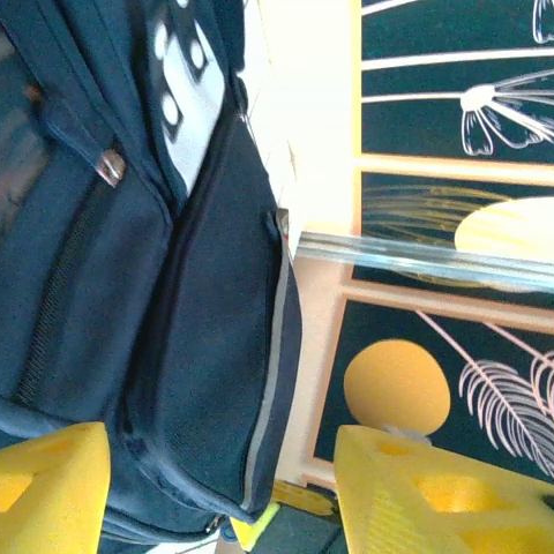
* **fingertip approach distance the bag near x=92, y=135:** 11.6 cm
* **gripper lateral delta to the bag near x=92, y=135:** 4.9 cm left
